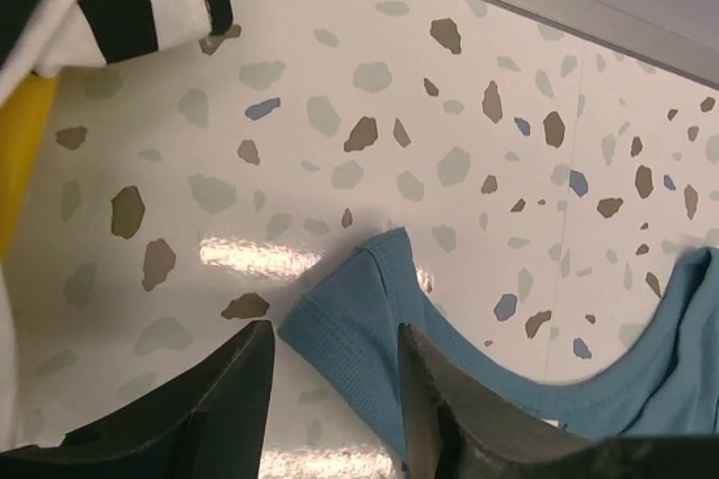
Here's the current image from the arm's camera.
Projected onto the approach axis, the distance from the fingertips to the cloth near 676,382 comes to 2.4 inches.
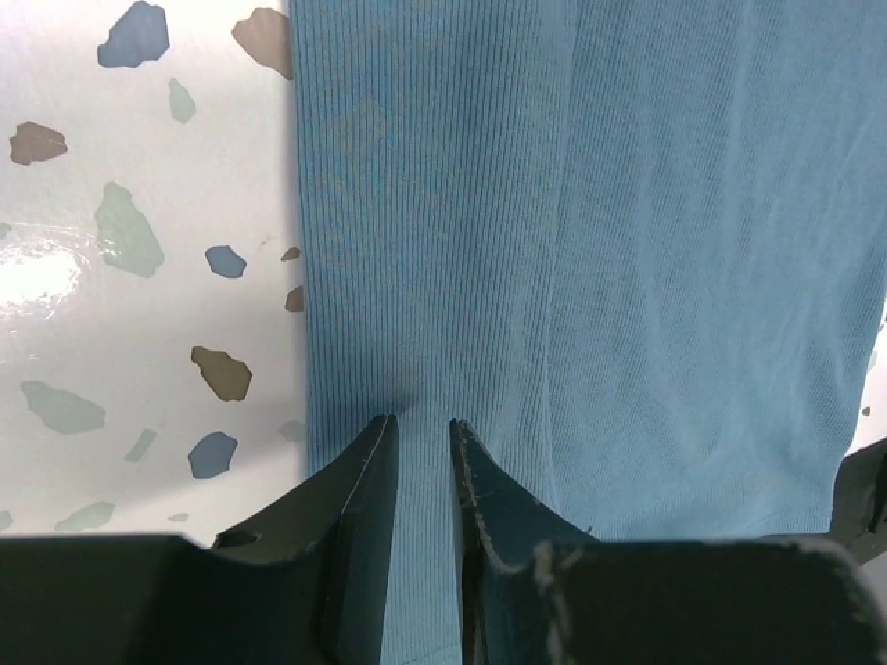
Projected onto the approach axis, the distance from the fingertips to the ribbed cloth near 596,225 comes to 2.5 inches.
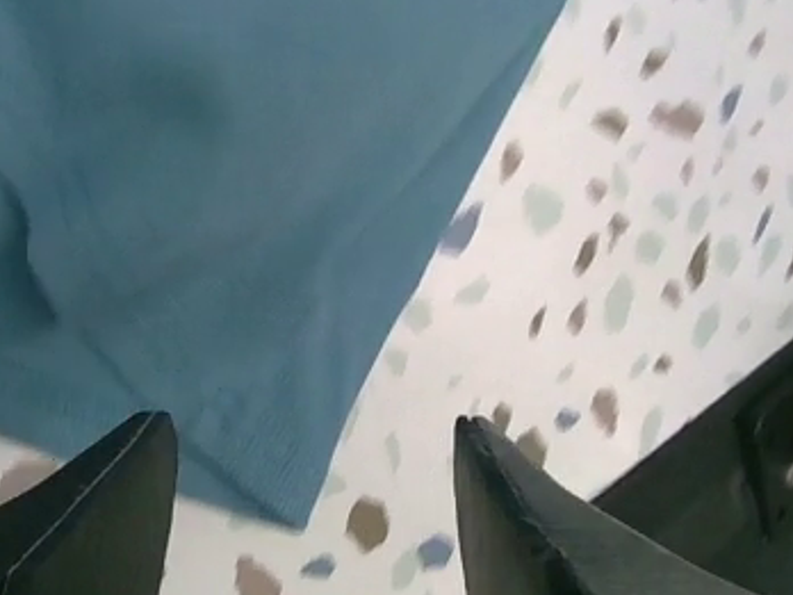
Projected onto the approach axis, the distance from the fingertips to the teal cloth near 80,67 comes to 3.8 inches.
